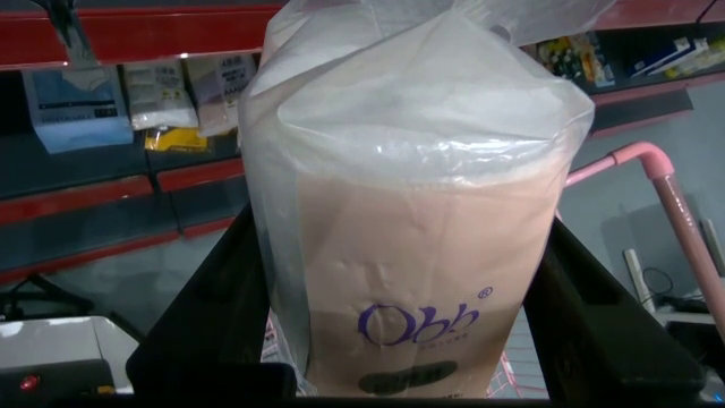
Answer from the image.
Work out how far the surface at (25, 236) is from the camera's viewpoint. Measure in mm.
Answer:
Around 850 mm.
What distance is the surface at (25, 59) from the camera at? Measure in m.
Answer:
Around 0.251 m.
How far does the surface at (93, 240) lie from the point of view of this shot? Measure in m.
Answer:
Around 0.903 m.
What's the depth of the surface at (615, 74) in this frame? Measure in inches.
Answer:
Around 41.8 in.
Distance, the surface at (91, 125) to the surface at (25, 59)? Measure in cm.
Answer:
Around 37.0 cm.
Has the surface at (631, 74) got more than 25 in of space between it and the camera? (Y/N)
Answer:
Y.
